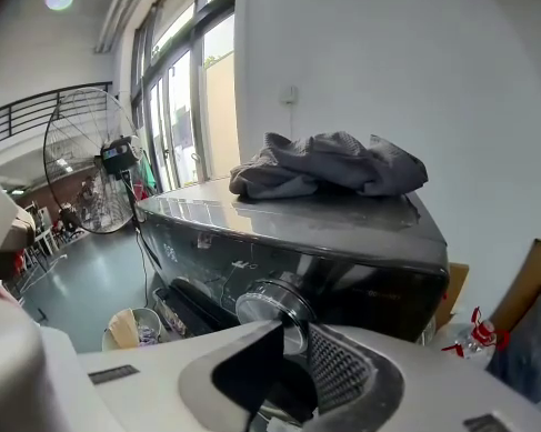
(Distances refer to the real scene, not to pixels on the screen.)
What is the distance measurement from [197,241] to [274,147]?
0.171 metres

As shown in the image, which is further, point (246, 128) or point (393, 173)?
point (246, 128)

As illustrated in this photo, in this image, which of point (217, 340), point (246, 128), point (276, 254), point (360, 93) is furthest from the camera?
point (246, 128)

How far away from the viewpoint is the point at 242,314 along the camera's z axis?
116 mm

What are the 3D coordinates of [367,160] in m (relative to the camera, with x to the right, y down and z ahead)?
(0.117, -0.072, 0.183)

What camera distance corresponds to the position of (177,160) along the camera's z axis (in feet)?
7.071

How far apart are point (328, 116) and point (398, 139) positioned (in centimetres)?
32.6

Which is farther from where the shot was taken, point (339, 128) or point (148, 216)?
point (339, 128)

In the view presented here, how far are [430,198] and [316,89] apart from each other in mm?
711

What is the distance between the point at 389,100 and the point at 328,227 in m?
0.760

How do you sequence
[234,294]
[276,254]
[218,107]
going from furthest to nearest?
[218,107] > [234,294] > [276,254]

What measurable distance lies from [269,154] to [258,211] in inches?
5.05

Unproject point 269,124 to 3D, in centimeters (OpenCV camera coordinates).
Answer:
(-1.7, -50.5, 89.2)

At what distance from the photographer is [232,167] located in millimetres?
1616

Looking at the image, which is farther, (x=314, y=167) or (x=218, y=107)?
(x=218, y=107)

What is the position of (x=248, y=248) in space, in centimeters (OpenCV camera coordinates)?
(-1.6, 2.3, 12.1)

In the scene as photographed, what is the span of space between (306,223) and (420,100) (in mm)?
784

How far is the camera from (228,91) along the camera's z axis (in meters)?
1.361

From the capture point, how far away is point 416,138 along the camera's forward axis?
49.6cm

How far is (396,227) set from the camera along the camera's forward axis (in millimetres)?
108

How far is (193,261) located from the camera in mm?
164

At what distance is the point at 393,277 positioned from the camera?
2.57 inches

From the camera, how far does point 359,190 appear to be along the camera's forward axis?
0.644 feet
